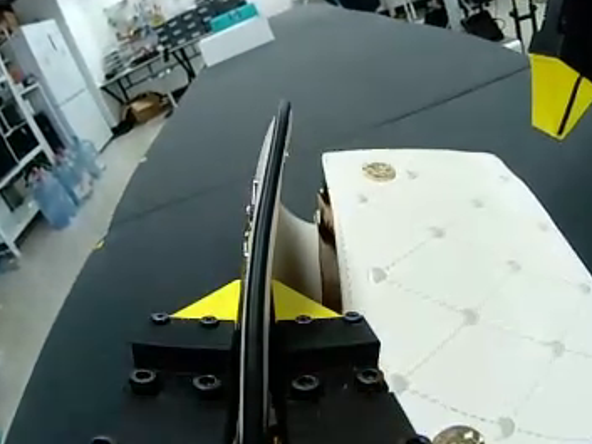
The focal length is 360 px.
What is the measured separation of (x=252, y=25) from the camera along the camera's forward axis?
4.438 feet

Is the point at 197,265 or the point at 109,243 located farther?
the point at 109,243

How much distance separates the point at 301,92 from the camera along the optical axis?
0.65 m

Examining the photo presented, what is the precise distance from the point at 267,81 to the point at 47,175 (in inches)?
109.53

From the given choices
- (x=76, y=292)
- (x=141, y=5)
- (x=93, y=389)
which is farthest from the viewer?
(x=141, y=5)

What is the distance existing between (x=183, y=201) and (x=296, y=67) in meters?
0.53

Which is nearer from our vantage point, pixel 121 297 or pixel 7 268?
pixel 121 297

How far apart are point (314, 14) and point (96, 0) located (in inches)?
177.68

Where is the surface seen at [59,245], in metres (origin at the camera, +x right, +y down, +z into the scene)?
(-1.875, 0.266, 2.406)

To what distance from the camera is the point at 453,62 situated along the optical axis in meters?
0.51

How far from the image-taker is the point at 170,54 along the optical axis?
4444 mm

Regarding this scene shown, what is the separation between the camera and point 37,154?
315.2 cm

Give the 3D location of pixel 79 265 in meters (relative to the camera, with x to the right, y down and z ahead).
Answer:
(-1.430, 0.350, 2.068)

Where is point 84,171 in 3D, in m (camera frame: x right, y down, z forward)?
(-2.116, -0.443, 3.097)

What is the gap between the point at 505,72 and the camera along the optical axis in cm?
41.7

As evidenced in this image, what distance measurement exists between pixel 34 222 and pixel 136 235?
3631 millimetres

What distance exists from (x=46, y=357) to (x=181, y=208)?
25.5 centimetres

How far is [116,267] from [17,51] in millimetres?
4538

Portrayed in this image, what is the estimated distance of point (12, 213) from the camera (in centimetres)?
276.1

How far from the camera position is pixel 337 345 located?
79 millimetres

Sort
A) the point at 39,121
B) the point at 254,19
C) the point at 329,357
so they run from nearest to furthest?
the point at 329,357, the point at 254,19, the point at 39,121

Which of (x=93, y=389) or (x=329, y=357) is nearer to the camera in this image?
(x=329, y=357)

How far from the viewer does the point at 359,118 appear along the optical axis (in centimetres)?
47.3
